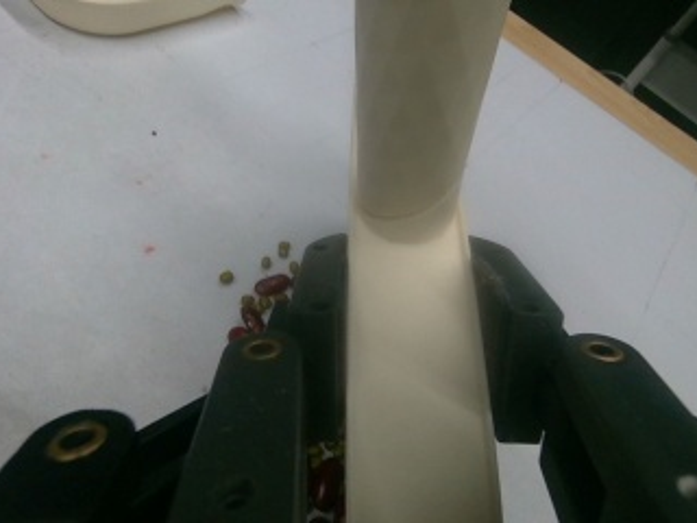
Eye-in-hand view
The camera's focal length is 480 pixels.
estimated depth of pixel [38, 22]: 23 cm.
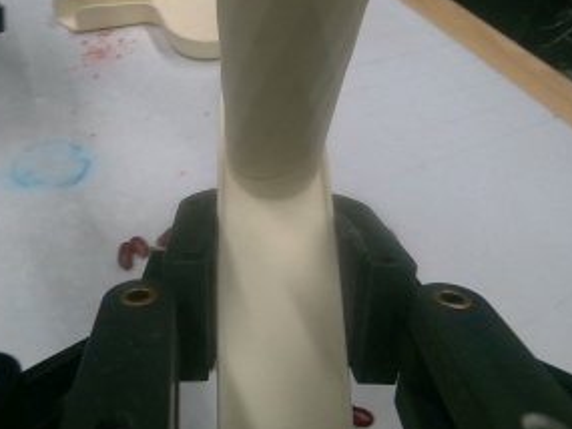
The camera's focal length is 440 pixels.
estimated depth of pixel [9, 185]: 25 cm.
